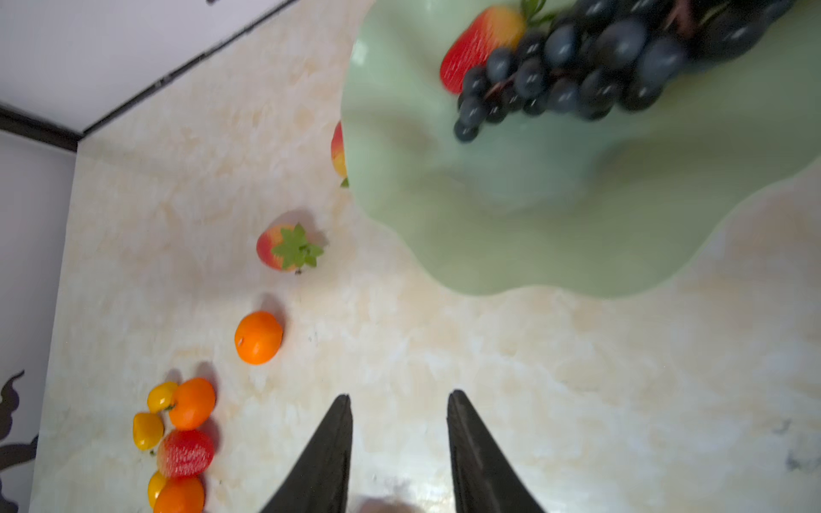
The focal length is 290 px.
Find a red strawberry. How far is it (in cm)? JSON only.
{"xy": [186, 447], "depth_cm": 27.0}
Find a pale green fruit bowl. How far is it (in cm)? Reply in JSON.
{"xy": [586, 207], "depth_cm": 17.0}
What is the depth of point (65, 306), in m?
0.470
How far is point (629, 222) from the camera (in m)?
0.137
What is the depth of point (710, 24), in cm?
11.0
